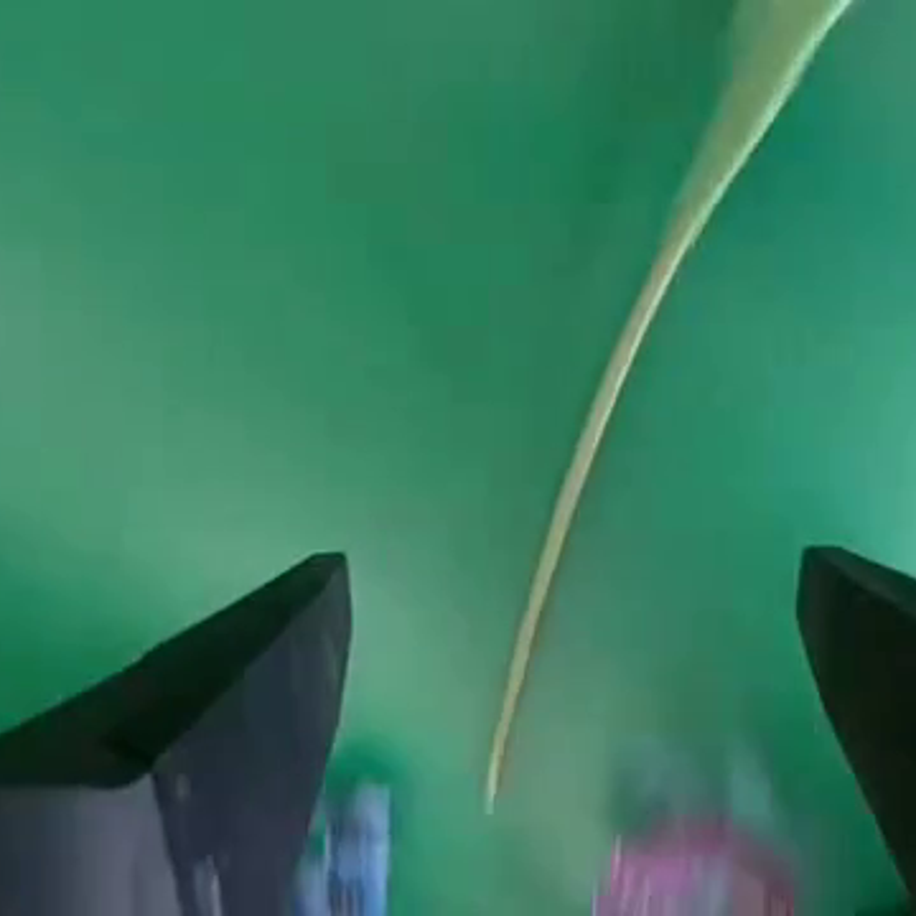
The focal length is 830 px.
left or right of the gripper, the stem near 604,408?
Right for the stem near 604,408.
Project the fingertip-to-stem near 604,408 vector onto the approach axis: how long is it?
10.0 cm or so.
